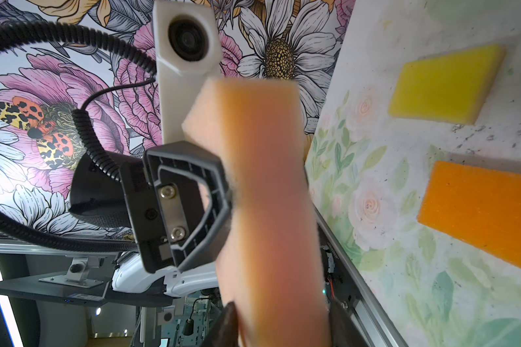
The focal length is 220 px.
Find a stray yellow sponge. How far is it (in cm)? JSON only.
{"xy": [442, 89], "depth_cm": 25.4}
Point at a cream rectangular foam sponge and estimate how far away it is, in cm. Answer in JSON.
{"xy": [243, 121], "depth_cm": 6.4}
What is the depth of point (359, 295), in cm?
35.3
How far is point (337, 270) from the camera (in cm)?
41.0
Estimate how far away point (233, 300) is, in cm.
8.7
